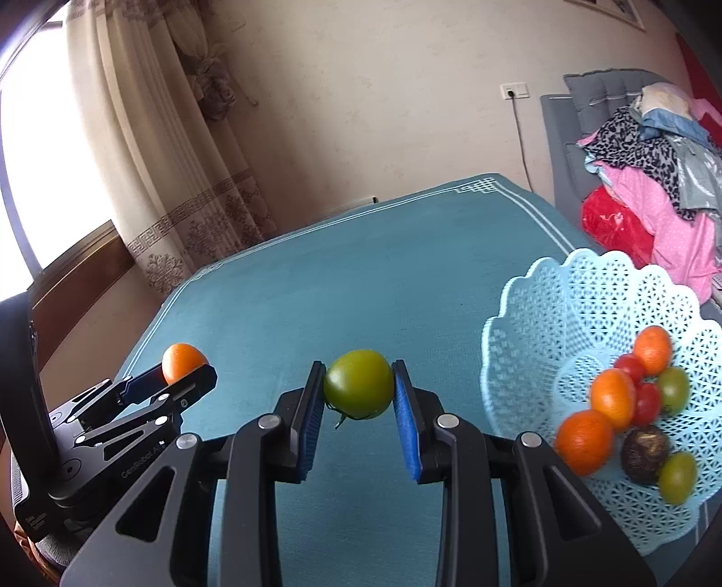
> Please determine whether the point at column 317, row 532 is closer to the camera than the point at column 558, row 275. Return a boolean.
True
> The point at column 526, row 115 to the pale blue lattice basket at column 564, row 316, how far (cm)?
159.9
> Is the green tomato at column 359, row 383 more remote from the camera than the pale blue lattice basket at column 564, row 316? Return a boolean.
False
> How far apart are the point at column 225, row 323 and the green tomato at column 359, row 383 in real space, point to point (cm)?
34.6
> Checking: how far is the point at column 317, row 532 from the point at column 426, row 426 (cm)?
14.5
